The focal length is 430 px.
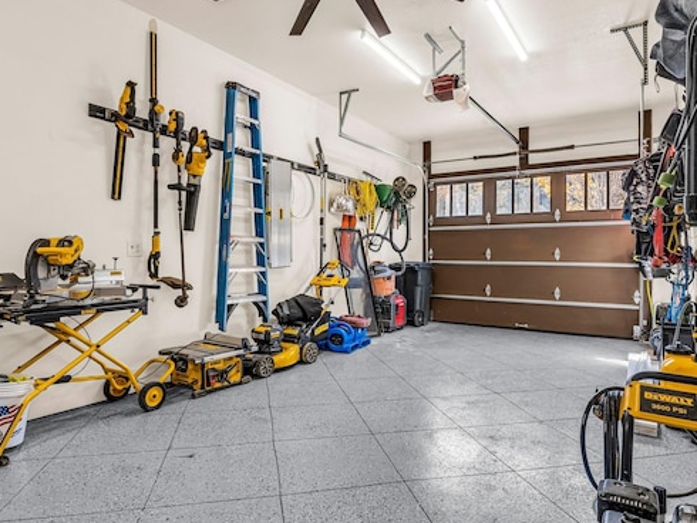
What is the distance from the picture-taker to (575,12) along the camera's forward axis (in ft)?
11.8

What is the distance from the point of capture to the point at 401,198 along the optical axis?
282 inches

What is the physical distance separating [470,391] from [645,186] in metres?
2.25

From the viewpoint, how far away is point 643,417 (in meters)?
1.13

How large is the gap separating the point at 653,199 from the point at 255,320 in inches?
147

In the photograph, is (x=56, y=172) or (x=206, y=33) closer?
(x=56, y=172)

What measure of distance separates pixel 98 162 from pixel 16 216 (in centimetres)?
71

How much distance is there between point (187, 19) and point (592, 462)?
4.43 m

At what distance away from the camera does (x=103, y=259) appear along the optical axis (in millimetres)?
3359

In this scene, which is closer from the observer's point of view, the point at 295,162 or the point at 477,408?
the point at 477,408

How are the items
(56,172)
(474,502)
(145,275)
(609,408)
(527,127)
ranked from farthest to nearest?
(527,127) → (145,275) → (56,172) → (474,502) → (609,408)

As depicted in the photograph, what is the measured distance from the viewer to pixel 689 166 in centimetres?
105

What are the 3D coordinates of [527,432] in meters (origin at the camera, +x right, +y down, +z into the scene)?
(1.14, 1.10, 2.79)

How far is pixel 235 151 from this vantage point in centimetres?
436

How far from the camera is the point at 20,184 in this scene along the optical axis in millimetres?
2879

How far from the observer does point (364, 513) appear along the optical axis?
75.2 inches

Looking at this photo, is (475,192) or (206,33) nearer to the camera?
(206,33)

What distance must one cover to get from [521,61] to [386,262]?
3.71 metres

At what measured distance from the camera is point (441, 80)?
4.01 m

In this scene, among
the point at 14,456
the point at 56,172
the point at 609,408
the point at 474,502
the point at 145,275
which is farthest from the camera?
the point at 145,275

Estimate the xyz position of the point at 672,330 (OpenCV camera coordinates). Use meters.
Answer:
(2.65, 0.56, 3.56)

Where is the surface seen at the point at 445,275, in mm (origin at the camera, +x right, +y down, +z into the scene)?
(1710, 235, 7602)

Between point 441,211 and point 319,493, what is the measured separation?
246 inches
